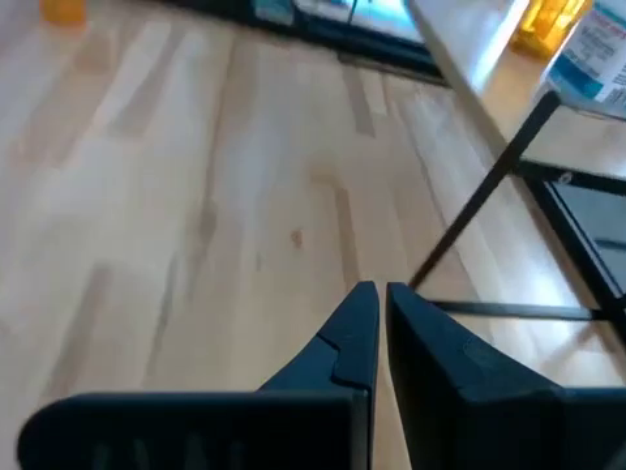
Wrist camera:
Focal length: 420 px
Prompt: Check whether the distance from the camera to the point at (44, 244) is below 7 in. Yes or no?
Response: no

Prompt: depth from camera for the point at (3, 404)
Roughly is fine.
Response: 8 in

Prompt: Which has the larger depth value, the point at (268, 212) or the point at (252, 123)?
Response: the point at (252, 123)

Prompt: camera to the point at (86, 112) longer than camera to the point at (322, 63)? Yes or no?
Response: no

Prompt: Camera distance of the point at (47, 307)? Roughly is fine.
Response: 10 in

